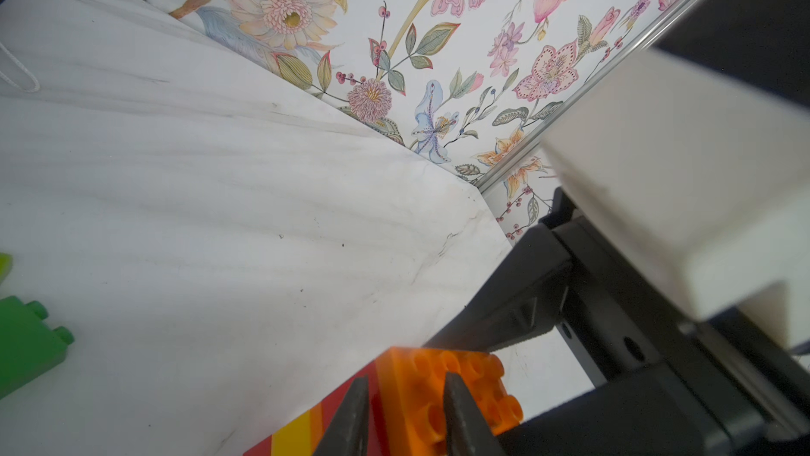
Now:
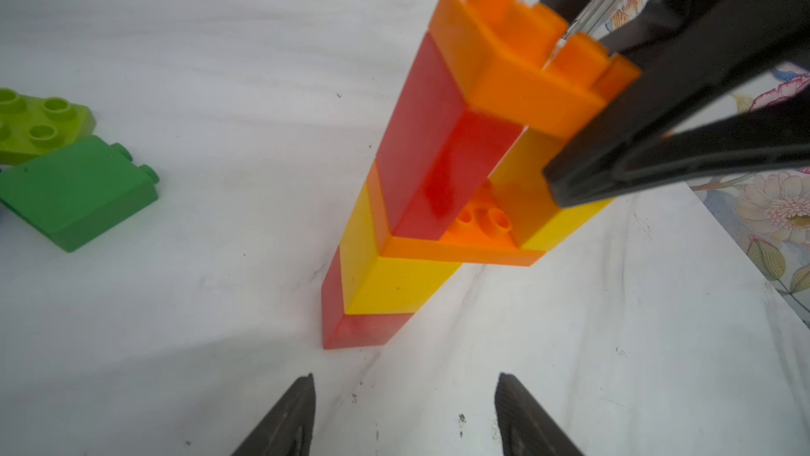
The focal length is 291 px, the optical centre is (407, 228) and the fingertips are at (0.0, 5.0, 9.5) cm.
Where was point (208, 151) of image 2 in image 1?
[136, 300]
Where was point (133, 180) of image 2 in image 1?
[46, 350]
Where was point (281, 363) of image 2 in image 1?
out of view
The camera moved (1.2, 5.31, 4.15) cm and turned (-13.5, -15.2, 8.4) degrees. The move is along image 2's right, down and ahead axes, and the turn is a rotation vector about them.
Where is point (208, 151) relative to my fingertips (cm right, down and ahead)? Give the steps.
Match in image 1: (136, 300)
Lens distortion: small, but non-square pixels can throw off triangulation
Depth by eye ≈ 16.7 cm
Right of the camera ≈ -11.4 cm
Down from the camera ≈ -4.1 cm
Offset = (right, down, depth) - fingertips = (-11.4, -4.1, 16.7) - (0.0, 5.0, 9.5) = (-11.4, -9.1, 7.2) cm
Would closing now pinch that exact spot? no
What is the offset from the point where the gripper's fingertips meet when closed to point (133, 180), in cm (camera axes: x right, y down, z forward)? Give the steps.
Match in image 1: (46, 350)
Lens distortion: small, but non-square pixels can throw off triangulation
Depth by eye ≈ 12.9 cm
Right of the camera = (x - centre x) * depth / focal length = (133 - 407) * 12.9 / 291 = -12.1 cm
Down from the camera = (y - centre y) * depth / focal length = (180 - 228) * 12.9 / 291 = -2.1 cm
Offset = (right, down, depth) - fingertips = (-12.1, -2.1, 12.9) - (0.0, 5.0, 9.5) = (-12.1, -7.1, 3.4) cm
Would closing now pinch that exact spot? no
